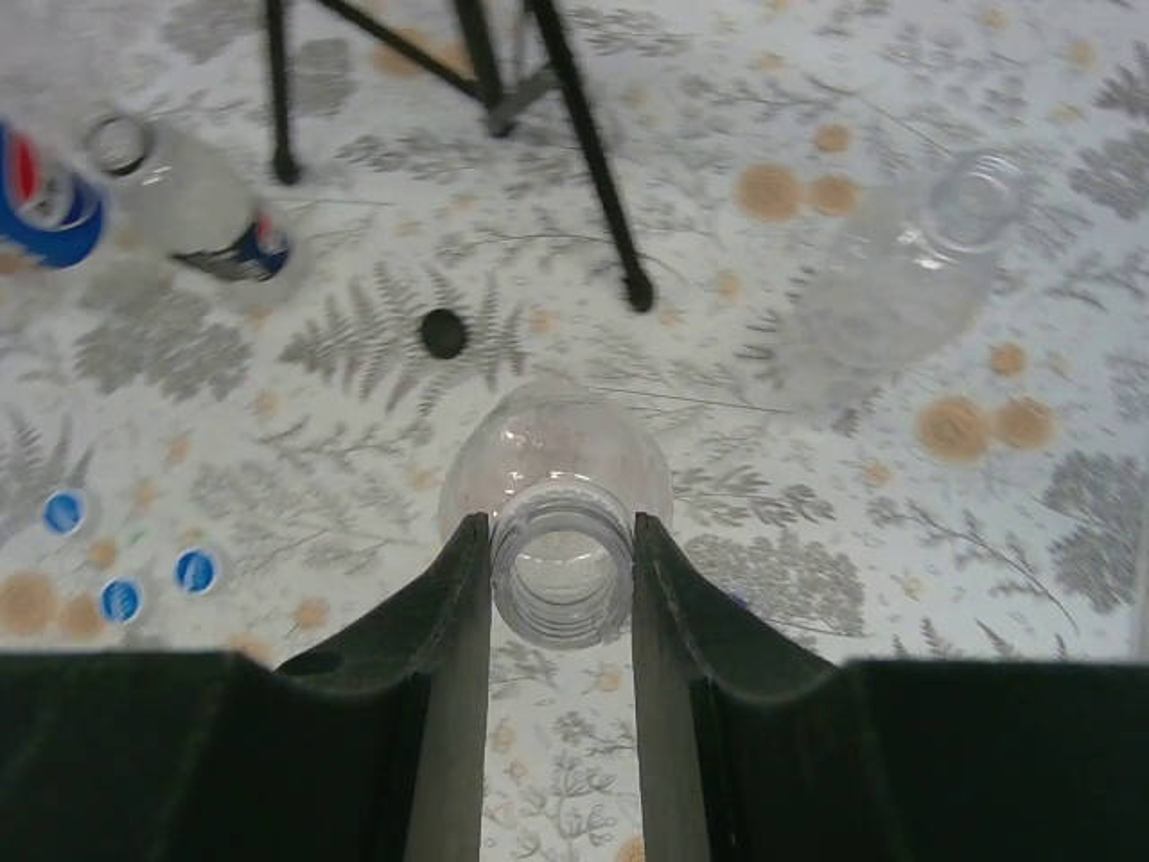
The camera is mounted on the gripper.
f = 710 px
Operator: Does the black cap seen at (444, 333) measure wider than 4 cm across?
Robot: No.
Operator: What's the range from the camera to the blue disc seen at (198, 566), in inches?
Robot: 16.7 in.
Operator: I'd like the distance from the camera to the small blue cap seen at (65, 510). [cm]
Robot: 42.0 cm.
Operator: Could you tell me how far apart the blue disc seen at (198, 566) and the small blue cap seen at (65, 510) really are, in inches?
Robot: 3.4 in.
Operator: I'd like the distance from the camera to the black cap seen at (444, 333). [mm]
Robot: 428 mm.
